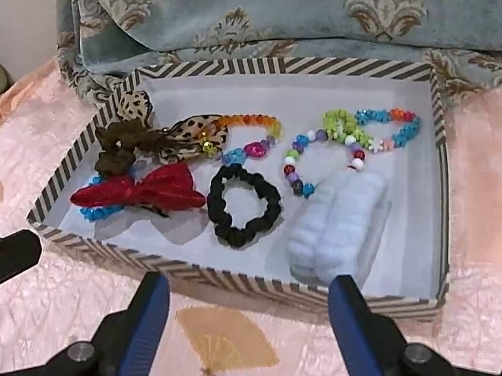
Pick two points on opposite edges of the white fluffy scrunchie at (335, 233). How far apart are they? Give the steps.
Physical size ≈ 5.4 cm
Opposite edges: (296, 217), (380, 236)
Apparent size = √((380 - 296)² + (236 - 217)²) = 86 px
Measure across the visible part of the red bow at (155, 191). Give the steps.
Physical size ≈ 9.0 cm
Opposite edges: (87, 207), (193, 183)
Apparent size = √((193 - 87)² + (207 - 183)²) = 109 px
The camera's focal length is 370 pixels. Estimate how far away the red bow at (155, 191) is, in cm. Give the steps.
Distance = focal length · physical size / apparent size = 370 · 9.0 / 109 = 30.6 cm
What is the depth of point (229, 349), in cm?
21.1
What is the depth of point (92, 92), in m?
0.449
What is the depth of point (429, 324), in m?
0.189
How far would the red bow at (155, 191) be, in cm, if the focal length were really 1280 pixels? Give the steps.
Distance = focal length · physical size / apparent size = 1280 · 9.0 / 109 = 105.7 cm
